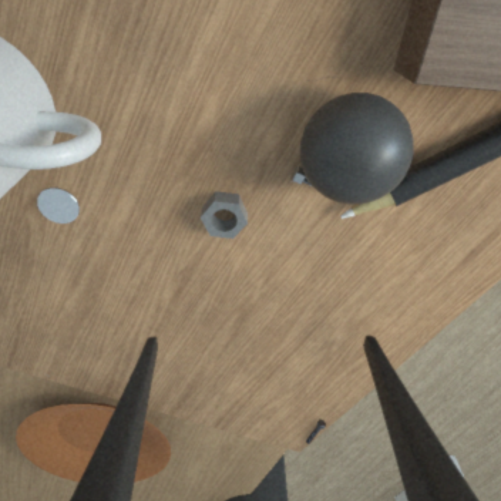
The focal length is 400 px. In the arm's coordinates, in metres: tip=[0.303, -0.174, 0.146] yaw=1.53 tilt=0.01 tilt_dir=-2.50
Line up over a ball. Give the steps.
Ball: pixel (356, 148)
Where the gripper would land: (253, 196)
Offset right in the picture ≈ 0.044 m
Offset up in the picture ≈ 0.054 m
Picture right, in the arm's axes = (cos(yaw), sin(yaw)) = (cos(1.53), sin(1.53)) = (0.041, 0.999)
Picture up, in the arm's axes = (-sin(yaw), cos(yaw)) = (-0.999, 0.041)
Move = offset right * picture right + offset up * picture up = 0.044 * (0.041, 0.999) + 0.054 * (-0.999, 0.041) = (-0.052, 0.046) m
New position = tip + move = (0.303, -0.174) + (-0.052, 0.046) = (0.251, -0.128) m
Distance to move = sqrt((-0.052)^2 + 0.046^2) = 0.069 m
Lined up to begin with (within 0.02 m)? 0.069 >= 0.02, so no
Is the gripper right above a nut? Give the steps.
Nut: pixel (219, 224)
Where the gripper would land: (253, 196)
Offset right in the picture ≈ -0.022 m
Offset up in the picture ≈ -0.017 m
Picture right, in the arm's axes = (cos(yaw), sin(yaw)) = (cos(1.53), sin(1.53)) = (0.041, 0.999)
Picture up, in the arm's axes = (-sin(yaw), cos(yaw)) = (-0.999, 0.041)
Move = offset right * picture right + offset up * picture up = -0.022 * (0.041, 0.999) + (-0.017) * (-0.999, 0.041) = (0.016, -0.023) m
New position = tip + move = (0.303, -0.174) + (0.016, -0.023) = (0.319, -0.197) m
Distance to move = sqrt(0.016^2 + (-0.023)^2) = 0.028 m
Lined up (within 0.02 m)? 0.028 >= 0.02, so no
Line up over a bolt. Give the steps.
Bolt: pixel (316, 430)
Where the gripper would land: (253, 196)
Offset right in the picture ≈ 0.067 m
Offset up in the picture ≈ -0.258 m
Picture right, in the arm's axes = (cos(yaw), sin(yaw)) = (cos(1.53), sin(1.53)) = (0.041, 0.999)
Picture up, in the arm's axes = (-sin(yaw), cos(yaw)) = (-0.999, 0.041)
Move = offset right * picture right + offset up * picture up = 0.067 * (0.041, 0.999) + (-0.258) * (-0.999, 0.041) = (0.260, 0.056) m
New position = tip + move = (0.303, -0.174) + (0.260, 0.056) = (0.563, -0.118) m
Distance to move = sqrt(0.260^2 + 0.056^2) = 0.266 m
Lined up to begin with (within 0.02 m)? 0.266 >= 0.02, so no
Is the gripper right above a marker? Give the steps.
Marker: pixel (473, 153)
Where the gripper would land: (253, 196)
Offset right in the picture ≈ 0.121 m
Offset up in the picture ≈ 0.037 m
Picture right, in the arm's axes = (cos(yaw), sin(yaw)) = (cos(1.53), sin(1.53)) = (0.041, 0.999)
Picture up, in the arm's axes = (-sin(yaw), cos(yaw)) = (-0.999, 0.041)
Move = offset right * picture right + offset up * picture up = 0.121 * (0.041, 0.999) + 0.037 * (-0.999, 0.041) = (-0.032, 0.122) m
New position = tip + move = (0.303, -0.174) + (-0.032, 0.122) = (0.271, -0.052) m
Distance to move = sqrt((-0.032)^2 + 0.122^2) = 0.126 m
Lined up (within 0.02 m)? 0.126 >= 0.02, so no
